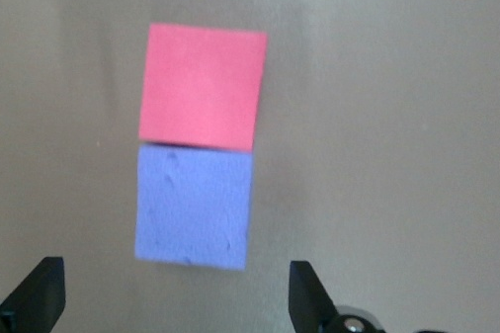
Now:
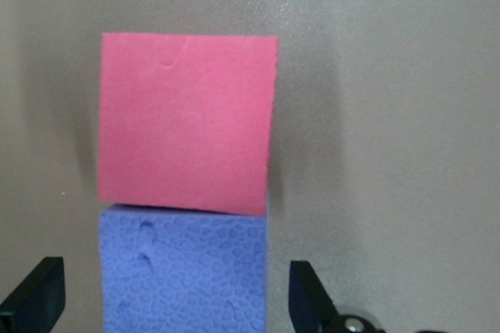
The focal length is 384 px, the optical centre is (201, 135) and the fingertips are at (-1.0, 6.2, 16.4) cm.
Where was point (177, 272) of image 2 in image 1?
[191, 189]
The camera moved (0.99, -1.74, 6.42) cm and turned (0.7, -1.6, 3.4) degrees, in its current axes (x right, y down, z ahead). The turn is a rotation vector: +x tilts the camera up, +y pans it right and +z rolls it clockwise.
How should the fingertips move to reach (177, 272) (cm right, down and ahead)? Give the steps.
In image 1: (191, 189)
Lens distortion: small
With the camera's turn undone = (191, 189) rotated by (-0.7, 1.6, -3.4) degrees = (205, 194)
Parallax in y = 194 - 272 = -78 px
Pixels from centre = 194 - 135 = 59 px
Depth = (focal length * move down - pixels from centre * move ahead) / parallax = (384 * (-1.74) - 59 * 6.42) / (-78) = (-668.16 - 378.78) / (-78) = -1046.94 / (-78) = 13.4 cm
Right of the camera = (x - centre x) * depth / focal length = (177 - 201) * 13.4 / 384 = -0.8 cm
Down from the camera = (y - centre y) * depth / focal length = (272 - 135) * 13.4 / 384 = 4.8 cm
From the fingertips = (right, down, depth) - fingertips = (-0.8, 4.8, 13.4) - (-1.0, 6.2, 16.4) = (0.2, -1.4, -3.0) cm
Is that point where the fingertips would close? maybe
